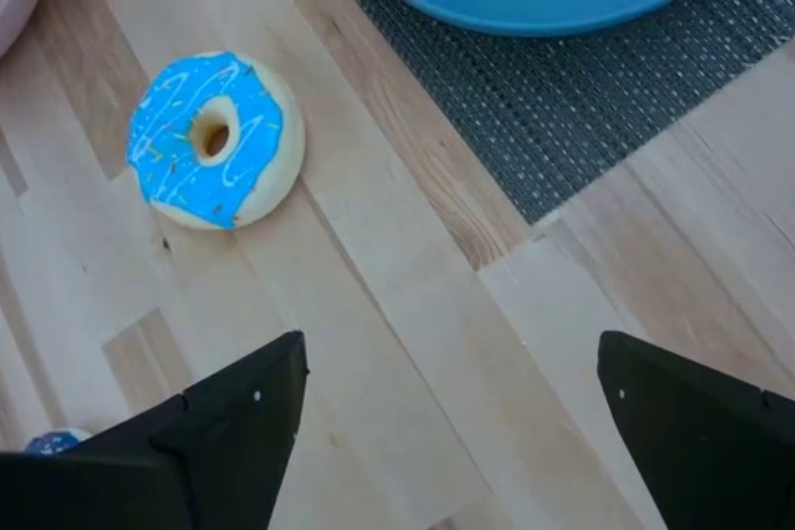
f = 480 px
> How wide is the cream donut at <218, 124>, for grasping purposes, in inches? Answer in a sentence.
A grasp on the cream donut at <218, 124> requires a jaw opening of about 3.1 in.
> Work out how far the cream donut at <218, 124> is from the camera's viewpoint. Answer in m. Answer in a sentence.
In camera coordinates, the cream donut at <218, 124> has a depth of 0.222 m.
